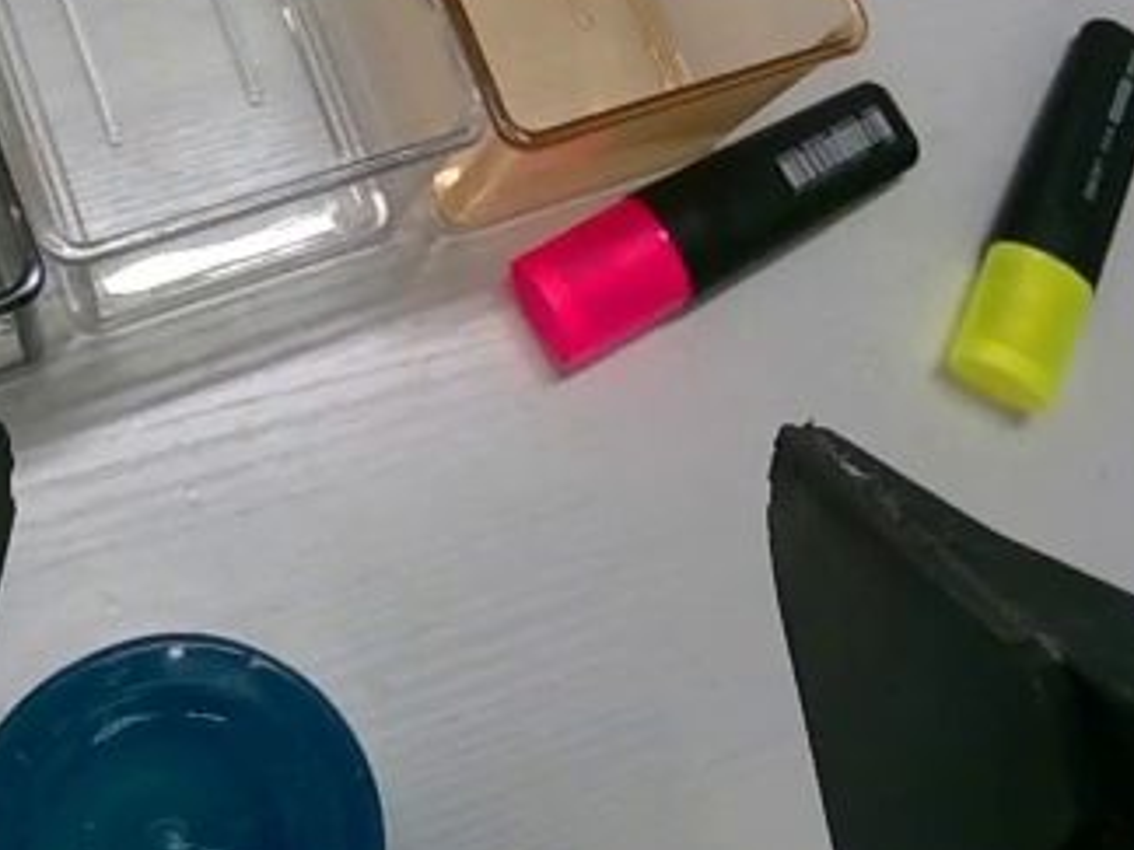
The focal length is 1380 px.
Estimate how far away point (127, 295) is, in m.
0.29
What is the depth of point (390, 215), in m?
0.30
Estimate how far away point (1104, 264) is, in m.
0.34
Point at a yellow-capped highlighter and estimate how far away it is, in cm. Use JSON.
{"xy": [1030, 302], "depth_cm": 31.5}
